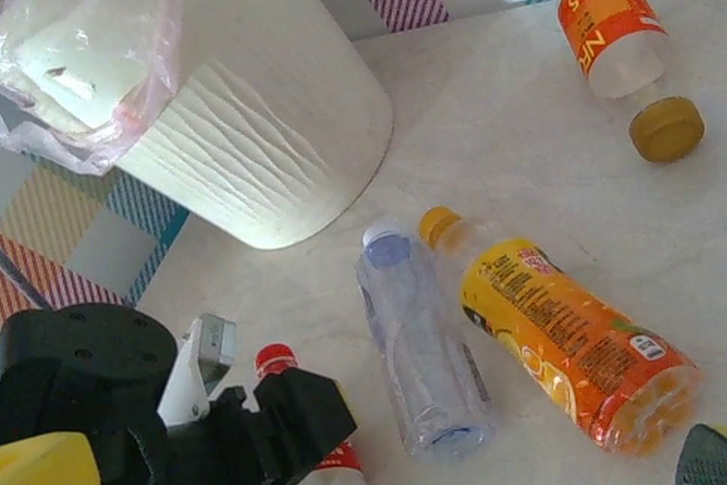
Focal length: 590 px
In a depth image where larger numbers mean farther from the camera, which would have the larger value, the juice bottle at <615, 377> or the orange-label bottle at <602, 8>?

the orange-label bottle

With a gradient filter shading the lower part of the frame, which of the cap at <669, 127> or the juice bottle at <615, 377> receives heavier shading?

the juice bottle

